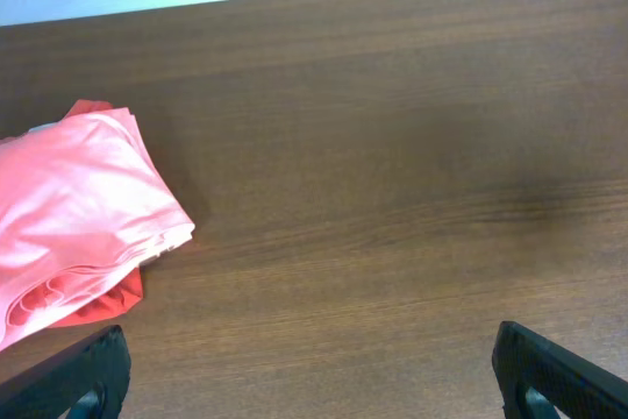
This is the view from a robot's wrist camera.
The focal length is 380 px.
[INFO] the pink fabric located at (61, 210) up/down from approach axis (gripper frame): down by 7.2 centimetres
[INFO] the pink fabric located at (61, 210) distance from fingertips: 32.2 centimetres
